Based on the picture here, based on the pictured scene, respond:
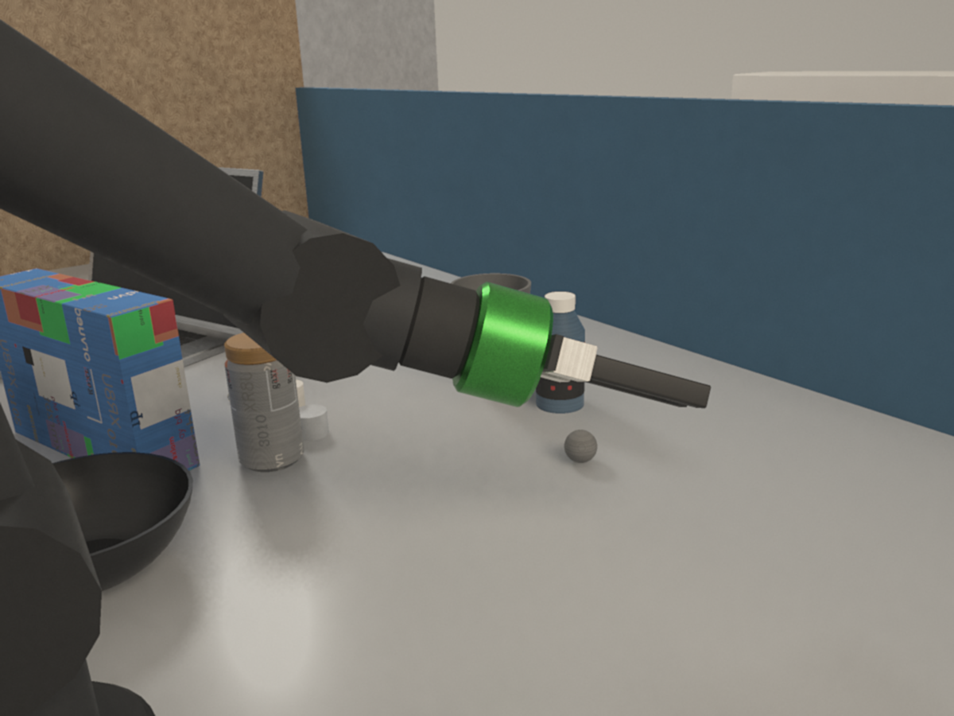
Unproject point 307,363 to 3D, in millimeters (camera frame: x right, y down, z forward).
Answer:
(-103, 3, 511)

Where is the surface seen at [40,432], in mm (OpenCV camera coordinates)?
(-429, 73, 825)

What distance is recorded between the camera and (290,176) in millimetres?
1769

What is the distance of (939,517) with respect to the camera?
2.135ft

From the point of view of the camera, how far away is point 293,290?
0.494 metres

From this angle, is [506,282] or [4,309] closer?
[4,309]

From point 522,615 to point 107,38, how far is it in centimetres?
138.4

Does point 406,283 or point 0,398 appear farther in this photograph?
point 0,398

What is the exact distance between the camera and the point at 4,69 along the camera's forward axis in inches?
13.04

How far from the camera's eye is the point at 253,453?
2.458ft

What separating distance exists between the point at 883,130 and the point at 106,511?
75.3 centimetres

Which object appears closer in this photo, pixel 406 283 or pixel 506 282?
pixel 406 283

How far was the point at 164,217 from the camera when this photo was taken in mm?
408

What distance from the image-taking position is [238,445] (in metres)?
0.759

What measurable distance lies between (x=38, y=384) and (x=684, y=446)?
612 millimetres

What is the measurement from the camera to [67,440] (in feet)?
2.608

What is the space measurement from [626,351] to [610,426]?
0.720 ft

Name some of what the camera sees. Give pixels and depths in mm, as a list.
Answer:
- ball (580, 446): 740 mm
